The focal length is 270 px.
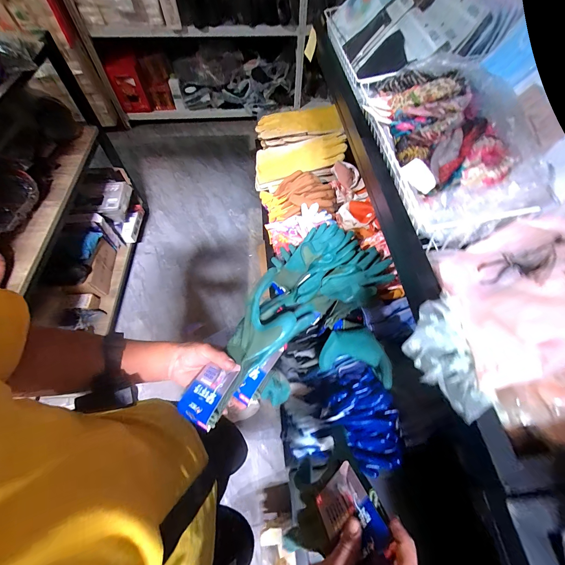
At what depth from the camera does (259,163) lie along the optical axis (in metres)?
1.015

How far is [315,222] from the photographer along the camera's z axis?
2.790 feet

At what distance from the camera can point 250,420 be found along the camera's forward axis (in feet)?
4.164

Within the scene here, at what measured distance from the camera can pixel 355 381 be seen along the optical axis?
0.604m

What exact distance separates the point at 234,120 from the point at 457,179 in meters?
2.560

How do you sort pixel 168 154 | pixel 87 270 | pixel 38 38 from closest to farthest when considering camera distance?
pixel 38 38 → pixel 87 270 → pixel 168 154

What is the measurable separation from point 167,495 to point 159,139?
2.519 meters

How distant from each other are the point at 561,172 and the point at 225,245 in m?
1.594

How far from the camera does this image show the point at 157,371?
43.4cm

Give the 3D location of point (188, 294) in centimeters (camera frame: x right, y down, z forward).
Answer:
(-56.0, 7.3, 160.2)

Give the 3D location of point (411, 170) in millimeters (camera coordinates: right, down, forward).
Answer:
(212, -183, 444)

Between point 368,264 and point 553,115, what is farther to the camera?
point 368,264

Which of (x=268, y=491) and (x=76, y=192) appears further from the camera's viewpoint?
(x=76, y=192)

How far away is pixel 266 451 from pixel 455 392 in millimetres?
1117

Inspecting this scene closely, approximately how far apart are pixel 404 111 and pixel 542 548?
58.5 centimetres

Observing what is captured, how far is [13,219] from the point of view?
3.052 feet

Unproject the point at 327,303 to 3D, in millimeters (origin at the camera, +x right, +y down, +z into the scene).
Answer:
(111, 54, 681)

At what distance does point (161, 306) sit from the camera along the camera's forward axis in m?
1.569

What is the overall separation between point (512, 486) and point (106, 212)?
180.6 cm

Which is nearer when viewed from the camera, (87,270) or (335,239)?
(335,239)

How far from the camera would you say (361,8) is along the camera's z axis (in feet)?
2.353

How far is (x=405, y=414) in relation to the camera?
0.595m

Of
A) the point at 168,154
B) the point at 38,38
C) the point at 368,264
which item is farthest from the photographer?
the point at 168,154
